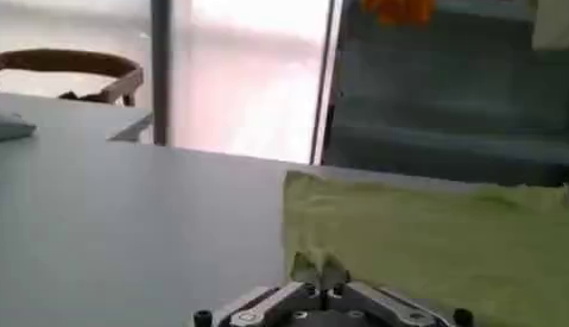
Input: So how far away from us is the spot at (75, 5) in this picture?
Output: 5.6 ft.
Input: So how far away from us is the spot at (182, 138) in this picture?
Output: 6.0 ft.
Input: So how far away from us is the spot at (226, 219) in this picture?
Output: 1.3 ft.
